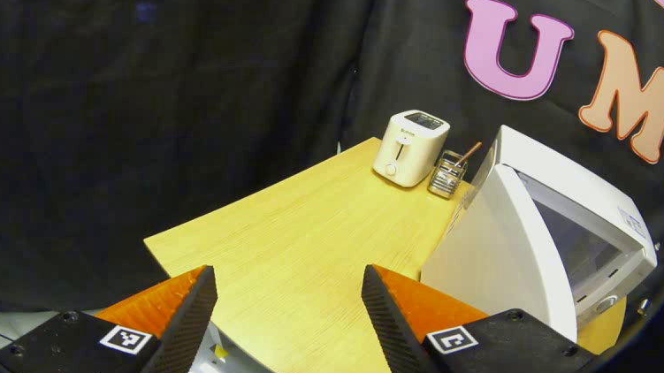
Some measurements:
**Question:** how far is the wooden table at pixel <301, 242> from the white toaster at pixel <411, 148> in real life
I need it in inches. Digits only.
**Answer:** 13.1

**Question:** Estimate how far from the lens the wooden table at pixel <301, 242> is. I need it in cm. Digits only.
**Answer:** 41.9

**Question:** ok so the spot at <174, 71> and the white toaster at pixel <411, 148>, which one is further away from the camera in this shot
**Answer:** white toaster at pixel <411, 148>

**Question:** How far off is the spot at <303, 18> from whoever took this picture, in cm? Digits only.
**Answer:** 56.7

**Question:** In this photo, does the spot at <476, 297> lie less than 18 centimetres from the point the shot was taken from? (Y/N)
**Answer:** N

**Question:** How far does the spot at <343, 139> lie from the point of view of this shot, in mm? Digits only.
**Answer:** 948

